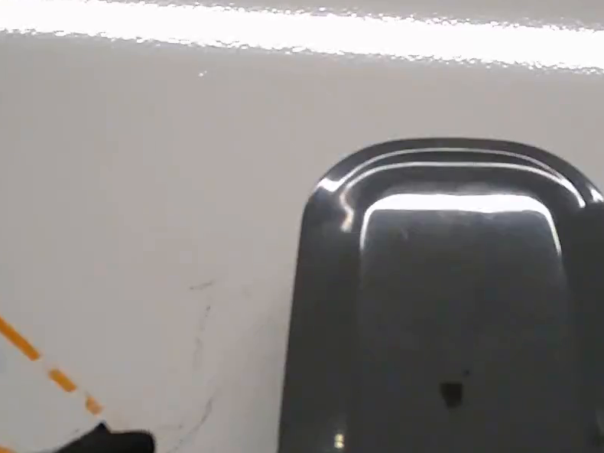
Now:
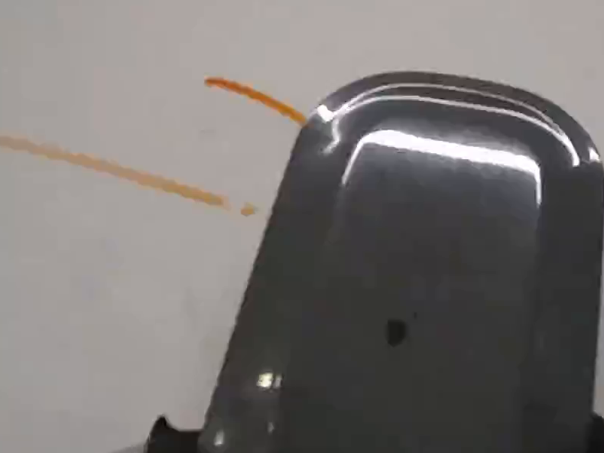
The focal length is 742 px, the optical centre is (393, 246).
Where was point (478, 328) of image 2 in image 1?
moved
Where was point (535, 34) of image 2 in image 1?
[262, 203]
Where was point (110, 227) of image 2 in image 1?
out of view
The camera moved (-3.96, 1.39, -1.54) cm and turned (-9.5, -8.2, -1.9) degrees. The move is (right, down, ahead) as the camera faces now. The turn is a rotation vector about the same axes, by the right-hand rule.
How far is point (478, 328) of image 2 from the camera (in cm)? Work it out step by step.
Match in image 1: it moved, so can't triangulate
Depth by eye ≈ 11.2 cm
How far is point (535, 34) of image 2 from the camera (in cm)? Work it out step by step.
Match in image 1: (262, 203)
Lens distortion: small
Without the rotation = (262, 203) rotated by (9.5, 8.2, 1.9) degrees = (371, 76)
Disparity in x = 371 - 535 = -164 px
Pixels from centre = 371 - 393 = -22 px
Depth = (focal length · move right - pixels from centre · move ahead) / disparity = (742 · (-3.96) - (-22) · (-1.54)) / (-164) = (-2938.32 - 33.88) / (-164) = -2972.2 / (-164) = 18.1 cm
